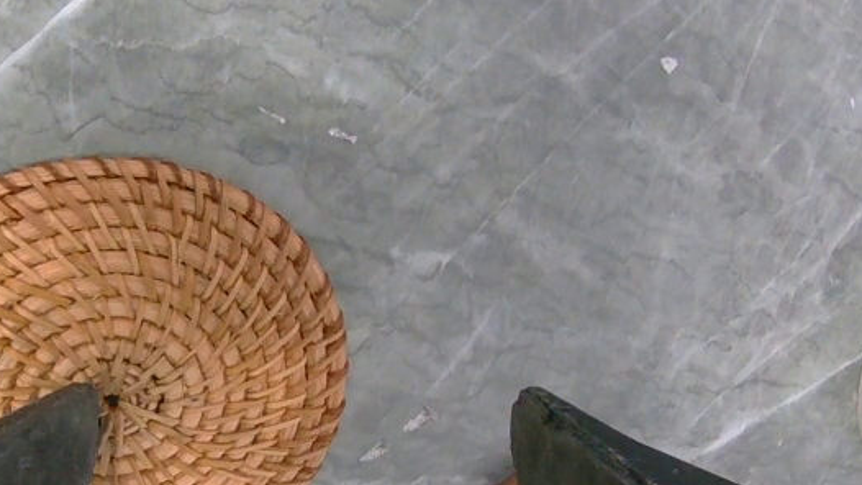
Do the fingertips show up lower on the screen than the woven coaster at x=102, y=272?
Yes
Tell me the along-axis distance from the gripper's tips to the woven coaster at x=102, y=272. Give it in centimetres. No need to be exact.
Approx. 2 cm
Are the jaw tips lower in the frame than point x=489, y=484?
No
